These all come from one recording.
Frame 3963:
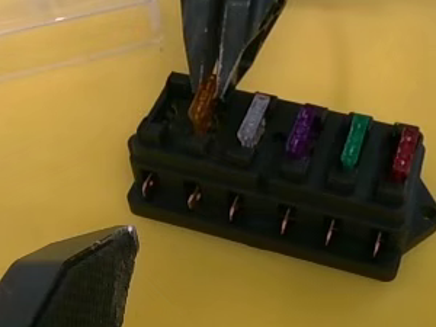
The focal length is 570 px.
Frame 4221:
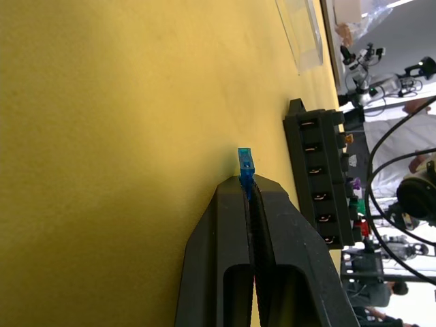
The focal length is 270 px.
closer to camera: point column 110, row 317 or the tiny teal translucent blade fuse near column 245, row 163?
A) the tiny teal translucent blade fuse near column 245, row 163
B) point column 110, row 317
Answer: B) point column 110, row 317
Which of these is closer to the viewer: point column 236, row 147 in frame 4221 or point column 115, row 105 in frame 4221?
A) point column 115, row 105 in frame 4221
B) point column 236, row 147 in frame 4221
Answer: A) point column 115, row 105 in frame 4221
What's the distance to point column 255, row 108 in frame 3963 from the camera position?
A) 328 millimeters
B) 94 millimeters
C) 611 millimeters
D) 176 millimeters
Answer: D) 176 millimeters
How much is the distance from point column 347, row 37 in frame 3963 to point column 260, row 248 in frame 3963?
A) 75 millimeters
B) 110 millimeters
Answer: B) 110 millimeters
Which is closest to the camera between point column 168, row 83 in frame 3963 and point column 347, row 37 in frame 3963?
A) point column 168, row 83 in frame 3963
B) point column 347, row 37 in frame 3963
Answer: A) point column 168, row 83 in frame 3963
